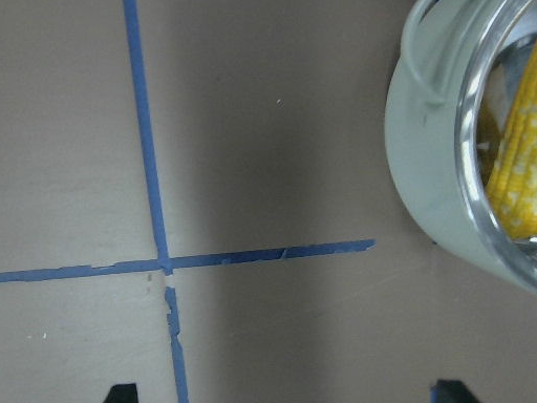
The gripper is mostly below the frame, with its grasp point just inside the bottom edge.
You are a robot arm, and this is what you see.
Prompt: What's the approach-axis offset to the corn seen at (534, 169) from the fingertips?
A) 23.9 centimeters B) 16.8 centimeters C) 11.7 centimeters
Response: B

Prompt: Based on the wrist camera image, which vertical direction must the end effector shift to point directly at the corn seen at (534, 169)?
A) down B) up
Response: B

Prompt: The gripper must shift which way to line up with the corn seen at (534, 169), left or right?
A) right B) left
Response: A

